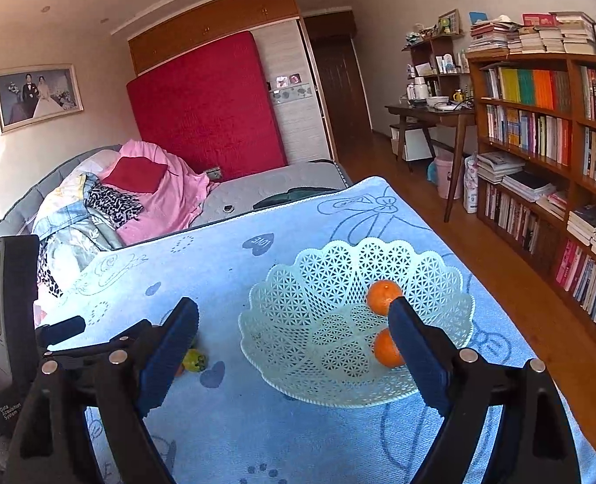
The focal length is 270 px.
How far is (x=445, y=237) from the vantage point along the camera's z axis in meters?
1.57

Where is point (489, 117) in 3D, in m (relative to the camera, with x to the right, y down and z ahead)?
(1.204, -0.752, 1.238)

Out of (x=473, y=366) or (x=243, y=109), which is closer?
(x=473, y=366)

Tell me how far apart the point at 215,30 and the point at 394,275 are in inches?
145.84

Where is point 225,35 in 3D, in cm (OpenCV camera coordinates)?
(-89.4, -259.2, 257.7)

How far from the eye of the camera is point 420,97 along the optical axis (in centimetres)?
182.3

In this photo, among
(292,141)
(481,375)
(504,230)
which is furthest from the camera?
(292,141)

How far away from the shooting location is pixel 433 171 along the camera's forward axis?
7.266 ft

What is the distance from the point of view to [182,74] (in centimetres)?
259.9

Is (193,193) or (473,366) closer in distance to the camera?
(473,366)

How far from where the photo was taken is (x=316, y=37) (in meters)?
3.91

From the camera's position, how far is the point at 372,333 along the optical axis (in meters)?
0.26

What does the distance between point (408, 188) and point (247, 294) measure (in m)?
2.32

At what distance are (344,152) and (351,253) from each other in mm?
3930

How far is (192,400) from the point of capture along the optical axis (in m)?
0.24

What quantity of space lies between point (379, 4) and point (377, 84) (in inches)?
60.56

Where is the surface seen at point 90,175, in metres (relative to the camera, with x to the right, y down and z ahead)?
(-1.436, -0.445, 1.421)

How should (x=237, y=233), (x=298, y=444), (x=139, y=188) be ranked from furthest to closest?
1. (x=139, y=188)
2. (x=237, y=233)
3. (x=298, y=444)

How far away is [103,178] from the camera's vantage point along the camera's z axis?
1.52 m

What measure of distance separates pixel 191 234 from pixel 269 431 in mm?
523

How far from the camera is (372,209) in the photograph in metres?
0.49

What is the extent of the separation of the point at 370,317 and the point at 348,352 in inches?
2.04
